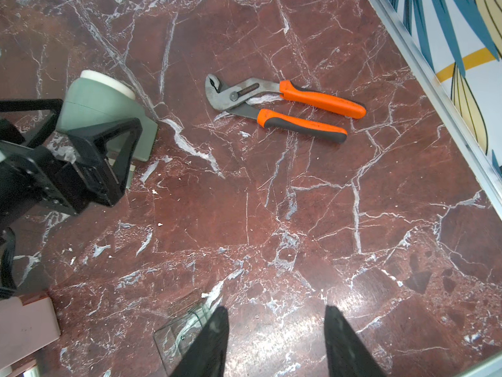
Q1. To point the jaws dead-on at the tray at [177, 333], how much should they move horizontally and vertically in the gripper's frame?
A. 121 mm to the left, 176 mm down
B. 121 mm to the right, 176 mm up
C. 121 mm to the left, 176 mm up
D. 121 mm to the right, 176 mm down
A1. A

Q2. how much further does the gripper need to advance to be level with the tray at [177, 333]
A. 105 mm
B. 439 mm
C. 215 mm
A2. A

